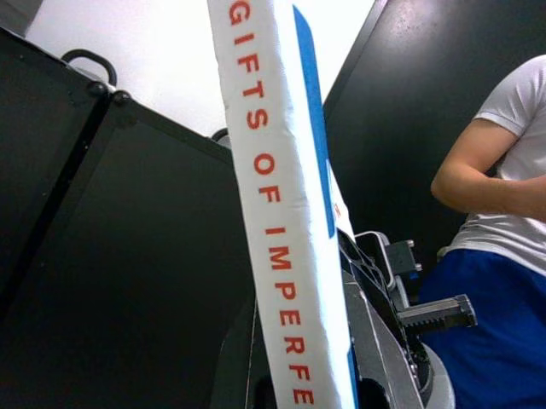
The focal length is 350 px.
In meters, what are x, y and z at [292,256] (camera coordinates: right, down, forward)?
(0.003, 0.009, 0.058)

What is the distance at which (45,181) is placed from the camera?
606 millimetres

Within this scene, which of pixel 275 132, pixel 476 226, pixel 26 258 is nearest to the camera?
pixel 275 132

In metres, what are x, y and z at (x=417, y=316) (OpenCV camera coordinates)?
(0.074, 0.059, 0.182)

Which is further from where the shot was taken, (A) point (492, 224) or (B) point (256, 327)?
(A) point (492, 224)

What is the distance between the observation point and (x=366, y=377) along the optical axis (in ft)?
0.218

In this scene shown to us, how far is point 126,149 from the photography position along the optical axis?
61.9 cm

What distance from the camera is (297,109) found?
5.7cm

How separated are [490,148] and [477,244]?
0.219 m

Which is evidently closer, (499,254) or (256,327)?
(256,327)

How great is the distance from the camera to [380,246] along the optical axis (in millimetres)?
217

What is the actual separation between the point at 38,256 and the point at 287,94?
0.714 metres

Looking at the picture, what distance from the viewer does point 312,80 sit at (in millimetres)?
60

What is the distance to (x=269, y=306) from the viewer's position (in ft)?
0.197

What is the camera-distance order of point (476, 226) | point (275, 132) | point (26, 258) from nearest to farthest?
point (275, 132)
point (26, 258)
point (476, 226)

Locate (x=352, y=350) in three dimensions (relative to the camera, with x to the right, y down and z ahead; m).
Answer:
(0.015, 0.029, 0.068)

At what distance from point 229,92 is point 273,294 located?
0.035m

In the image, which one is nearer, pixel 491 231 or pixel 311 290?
pixel 311 290

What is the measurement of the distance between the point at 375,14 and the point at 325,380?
1.227 m

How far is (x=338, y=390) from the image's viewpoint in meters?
0.059

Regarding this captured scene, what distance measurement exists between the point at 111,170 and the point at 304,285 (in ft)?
2.097

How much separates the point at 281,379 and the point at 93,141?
0.650 metres

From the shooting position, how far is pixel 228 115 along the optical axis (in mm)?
60
